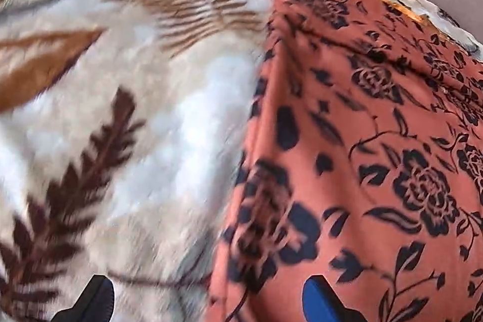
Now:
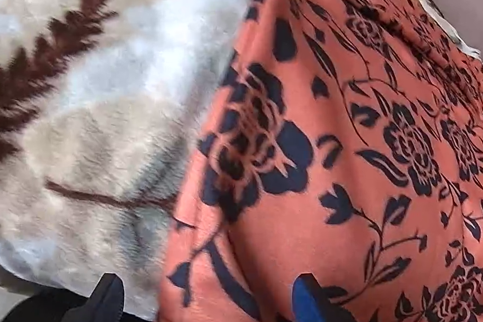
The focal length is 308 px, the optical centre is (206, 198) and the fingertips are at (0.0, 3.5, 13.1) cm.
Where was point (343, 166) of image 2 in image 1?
[351, 231]
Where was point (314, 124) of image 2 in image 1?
[320, 200]
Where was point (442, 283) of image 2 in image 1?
[466, 312]
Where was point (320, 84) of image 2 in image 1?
[325, 159]
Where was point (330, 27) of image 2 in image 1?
[335, 92]
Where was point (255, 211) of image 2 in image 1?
[273, 281]
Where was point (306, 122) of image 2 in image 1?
[313, 200]
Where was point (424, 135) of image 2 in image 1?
[438, 173]
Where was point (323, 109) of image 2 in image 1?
[328, 183]
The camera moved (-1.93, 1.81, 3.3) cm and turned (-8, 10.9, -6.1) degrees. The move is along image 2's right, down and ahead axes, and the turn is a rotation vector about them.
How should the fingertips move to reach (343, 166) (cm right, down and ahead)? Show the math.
In image 1: (351, 231)
Lens distortion: large, but it has little effect on this depth
Corrected for the turn = (351, 231) rotated by (8, -10.9, 6.1) degrees = (282, 198)
Disparity in x = 282 − 343 = -61 px
Pixels from centre = 282 − 206 = 76 px
Depth = (focal length × move right − pixels from centre × move ahead) ÷ disparity = (308 × (-1.93) − 76 × 3.3) ÷ (-61) = (-594.44 − 250.8) ÷ (-61) = -845.24 ÷ (-61) = 13.9 cm
Right of the camera ≈ 6.7 cm
Down from the camera ≈ -1.6 cm
Offset = (right, down, depth) − fingertips = (6.7, -1.6, 13.9) − (0.0, 3.5, 13.1) = (6.7, -5.1, 0.8) cm
Between the fingers? no
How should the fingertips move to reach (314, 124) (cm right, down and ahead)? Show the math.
In image 1: (320, 200)
Lens distortion: small
Corrected for the turn = (320, 200) rotated by (8, -10.9, 6.1) degrees = (259, 166)
Disparity in x = 259 − 314 = -55 px
Pixels from centre = 259 − 206 = 53 px
Depth = (focal length × move right − pixels from centre × move ahead) ÷ disparity = (308 × (-1.93) − 53 × 3.3) ÷ (-55) = (-594.44 − 174.9) ÷ (-55) = -769.34 ÷ (-55) = 14.0 cm
Right of the camera ≈ 5.3 cm
Down from the camera ≈ -3.6 cm
Offset = (right, down, depth) − fingertips = (5.3, -3.6, 14.0) − (0.0, 3.5, 13.1) = (5.3, -7.1, 0.9) cm
Between the fingers? no
